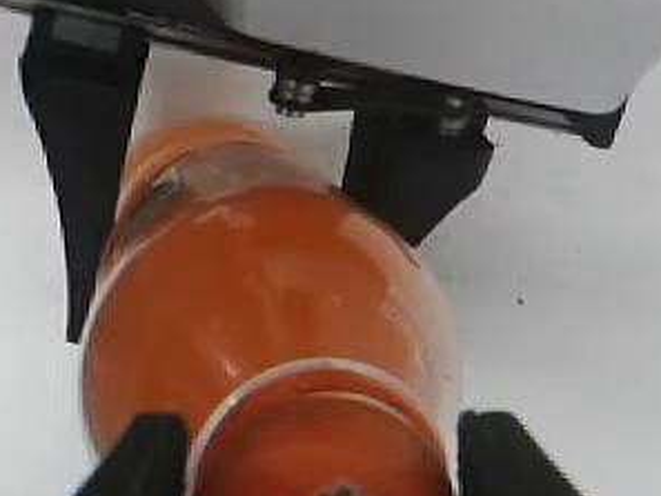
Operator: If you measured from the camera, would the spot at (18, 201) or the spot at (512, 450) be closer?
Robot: spot at (512, 450)
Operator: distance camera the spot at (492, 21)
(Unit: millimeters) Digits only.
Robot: 160
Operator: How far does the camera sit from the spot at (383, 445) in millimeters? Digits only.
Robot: 105
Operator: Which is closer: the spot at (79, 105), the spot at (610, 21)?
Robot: spot at (610, 21)
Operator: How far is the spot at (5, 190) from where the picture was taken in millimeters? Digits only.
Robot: 328
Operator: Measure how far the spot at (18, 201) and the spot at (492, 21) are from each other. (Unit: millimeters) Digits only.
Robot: 207
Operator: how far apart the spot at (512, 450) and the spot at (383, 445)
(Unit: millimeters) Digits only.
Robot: 13
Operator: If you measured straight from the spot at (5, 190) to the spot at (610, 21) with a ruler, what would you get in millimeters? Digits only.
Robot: 217
